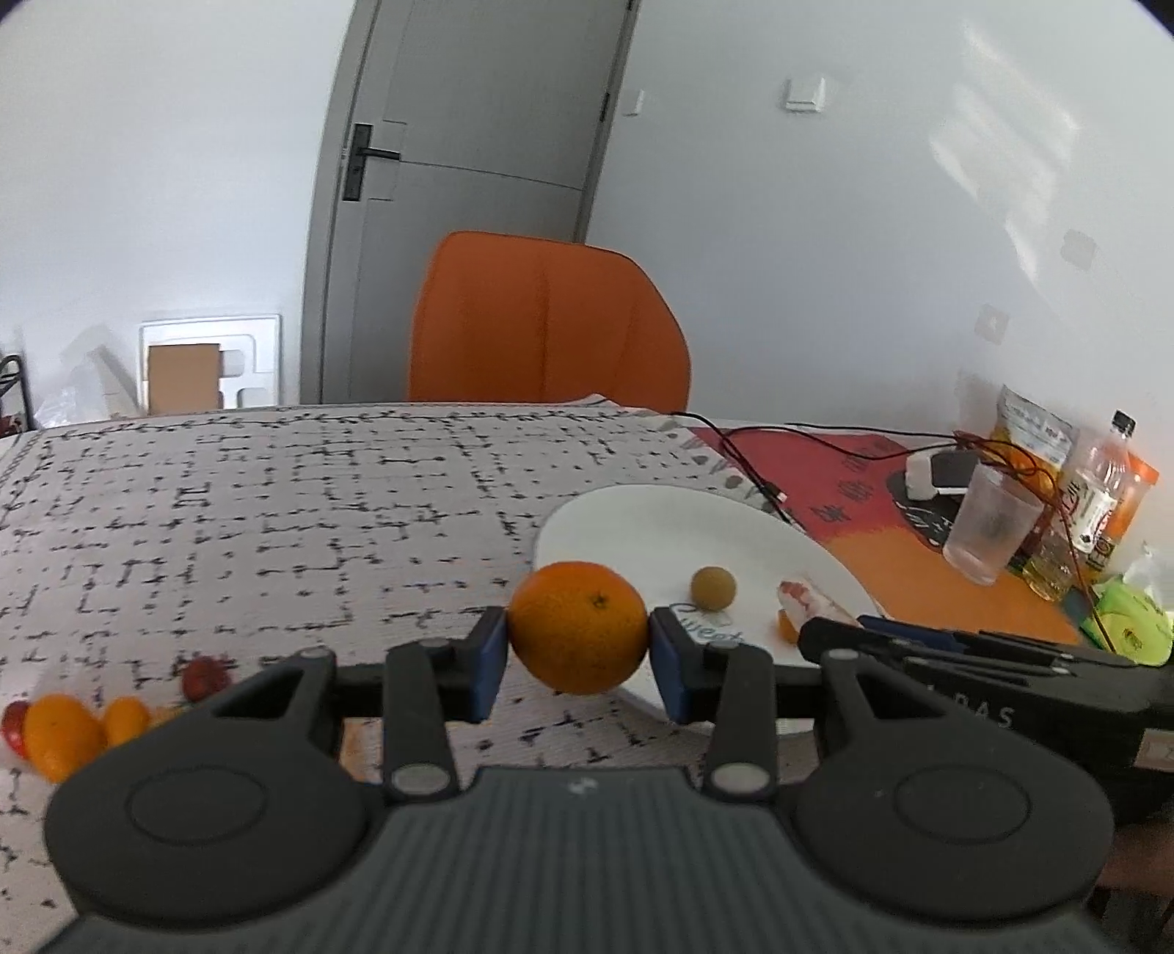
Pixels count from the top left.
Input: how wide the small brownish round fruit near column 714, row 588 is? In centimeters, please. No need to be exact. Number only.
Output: 3
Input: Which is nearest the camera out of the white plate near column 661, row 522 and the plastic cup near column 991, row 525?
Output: white plate
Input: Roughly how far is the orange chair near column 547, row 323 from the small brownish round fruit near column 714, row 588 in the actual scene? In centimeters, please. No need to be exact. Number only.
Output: 62
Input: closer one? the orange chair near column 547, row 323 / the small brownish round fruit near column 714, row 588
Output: small brownish round fruit
